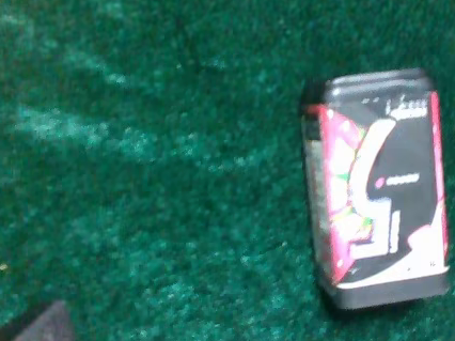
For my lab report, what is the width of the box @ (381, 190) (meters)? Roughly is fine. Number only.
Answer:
0.05
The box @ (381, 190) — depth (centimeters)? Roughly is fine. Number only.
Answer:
22
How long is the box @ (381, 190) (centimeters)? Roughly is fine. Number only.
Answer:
8
